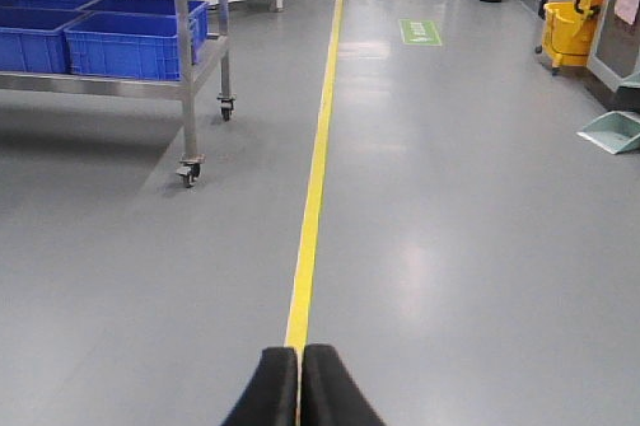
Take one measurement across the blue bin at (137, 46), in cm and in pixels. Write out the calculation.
Actual size ≈ 39.0 cm
Endpoints: (69, 43), (177, 48)
Size in the image = √((177 - 69)² + (48 - 43)²) = 108 px
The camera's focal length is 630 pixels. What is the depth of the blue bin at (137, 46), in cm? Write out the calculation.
Depth = focal length × actual size / size in the image = 630 × 39.0 / 108 = 227.5 cm
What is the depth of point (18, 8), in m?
2.522
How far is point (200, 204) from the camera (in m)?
2.278
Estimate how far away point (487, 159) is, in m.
2.684
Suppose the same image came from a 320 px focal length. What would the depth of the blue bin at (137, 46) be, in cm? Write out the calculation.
Depth = focal length × actual size / size in the image = 320 × 39.0 / 108 = 115.6 cm
